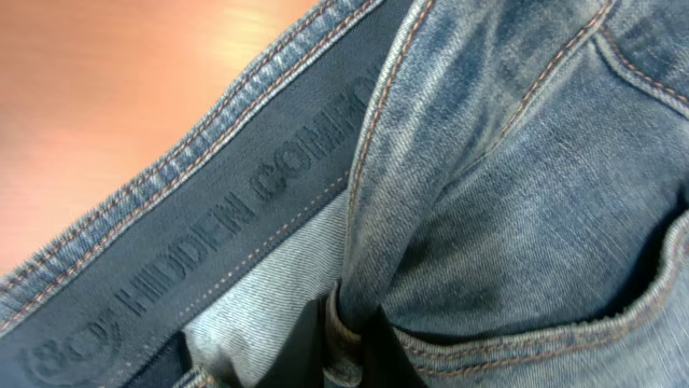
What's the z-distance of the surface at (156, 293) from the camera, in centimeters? Maybe 8.7 cm.
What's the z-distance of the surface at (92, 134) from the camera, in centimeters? Maybe 9.0 cm.
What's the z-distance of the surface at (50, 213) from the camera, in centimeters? Maybe 8.9 cm.
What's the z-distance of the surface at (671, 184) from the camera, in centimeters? Maybe 10.7 cm.
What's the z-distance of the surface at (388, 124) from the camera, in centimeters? Maybe 8.9 cm.
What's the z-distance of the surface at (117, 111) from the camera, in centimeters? Maybe 9.0 cm.
